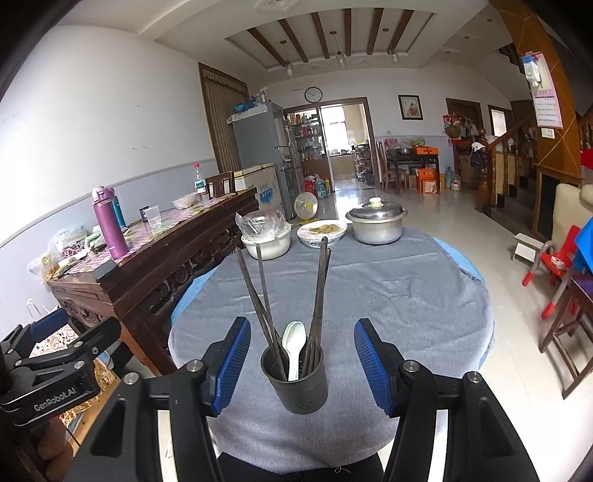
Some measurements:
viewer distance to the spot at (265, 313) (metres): 0.3
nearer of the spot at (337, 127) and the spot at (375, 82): spot at (375, 82)
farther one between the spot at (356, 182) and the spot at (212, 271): spot at (356, 182)
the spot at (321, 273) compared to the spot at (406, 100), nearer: spot at (321, 273)
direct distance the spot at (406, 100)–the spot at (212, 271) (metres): 5.0
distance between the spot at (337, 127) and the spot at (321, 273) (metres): 5.1
